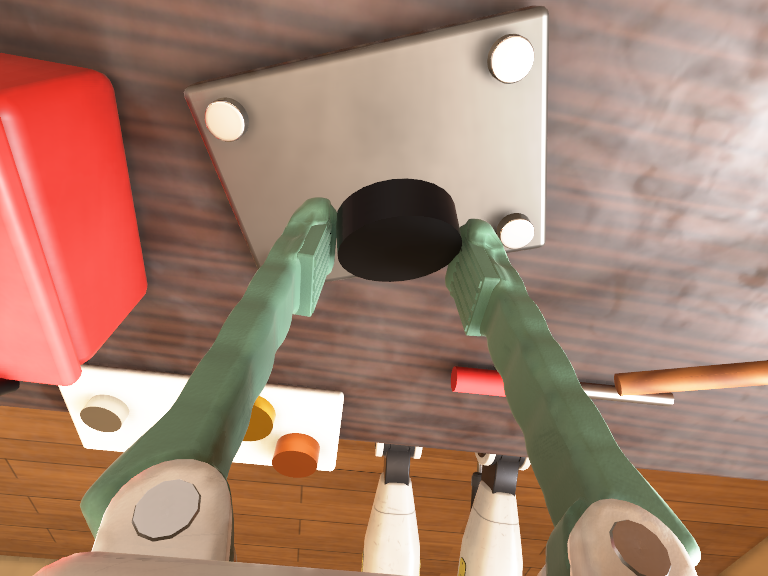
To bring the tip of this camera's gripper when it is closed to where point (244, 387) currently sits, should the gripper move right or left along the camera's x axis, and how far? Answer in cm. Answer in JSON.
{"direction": "left", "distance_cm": 3.5}

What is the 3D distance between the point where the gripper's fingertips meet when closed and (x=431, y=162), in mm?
100

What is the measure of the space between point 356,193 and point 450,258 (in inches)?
1.84

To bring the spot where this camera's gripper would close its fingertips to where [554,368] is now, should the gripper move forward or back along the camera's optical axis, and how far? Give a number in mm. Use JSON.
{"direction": "back", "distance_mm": 66}

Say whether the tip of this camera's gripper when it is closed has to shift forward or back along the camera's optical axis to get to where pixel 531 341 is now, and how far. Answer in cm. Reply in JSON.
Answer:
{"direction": "back", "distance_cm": 5.8}

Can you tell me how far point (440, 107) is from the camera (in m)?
0.236

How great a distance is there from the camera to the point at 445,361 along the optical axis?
37.4 cm

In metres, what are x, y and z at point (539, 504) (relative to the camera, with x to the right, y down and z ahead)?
(0.683, 0.951, 1.865)

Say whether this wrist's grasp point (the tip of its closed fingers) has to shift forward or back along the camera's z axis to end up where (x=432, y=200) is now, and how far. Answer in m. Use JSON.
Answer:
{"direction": "back", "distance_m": 0.027}

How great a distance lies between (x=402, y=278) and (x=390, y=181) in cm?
4.8

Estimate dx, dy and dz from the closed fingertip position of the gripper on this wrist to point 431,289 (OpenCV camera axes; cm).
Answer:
(3.3, 1.8, 15.6)

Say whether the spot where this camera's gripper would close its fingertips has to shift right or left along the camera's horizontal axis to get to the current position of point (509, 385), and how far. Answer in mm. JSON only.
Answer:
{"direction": "right", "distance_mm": 33}

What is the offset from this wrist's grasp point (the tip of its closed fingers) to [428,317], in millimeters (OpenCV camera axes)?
(32, 41, 171)

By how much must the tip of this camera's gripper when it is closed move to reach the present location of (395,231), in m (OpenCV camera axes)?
(0.000, -0.003, -0.026)

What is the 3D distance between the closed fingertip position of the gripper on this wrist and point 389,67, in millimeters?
112

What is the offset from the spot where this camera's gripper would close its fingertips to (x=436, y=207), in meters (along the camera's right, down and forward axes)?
(0.014, -0.011, -0.028)

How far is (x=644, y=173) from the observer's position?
0.278 m

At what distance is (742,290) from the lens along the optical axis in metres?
0.328

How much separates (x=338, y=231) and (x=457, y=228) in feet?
0.144

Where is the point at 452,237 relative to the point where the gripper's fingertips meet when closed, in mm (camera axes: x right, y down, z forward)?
(21, -2, -19)
